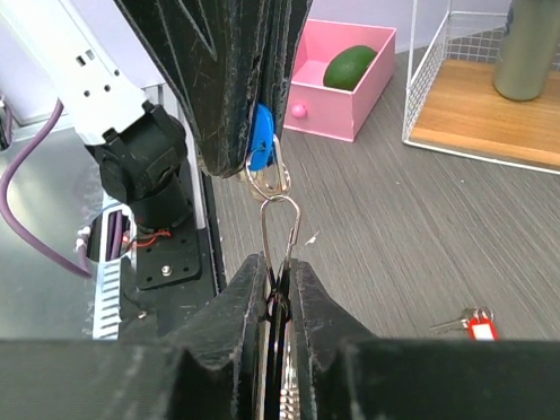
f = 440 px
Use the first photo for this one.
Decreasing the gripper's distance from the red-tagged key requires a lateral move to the right.
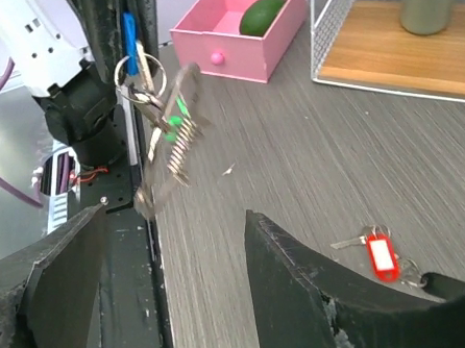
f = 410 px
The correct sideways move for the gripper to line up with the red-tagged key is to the right.
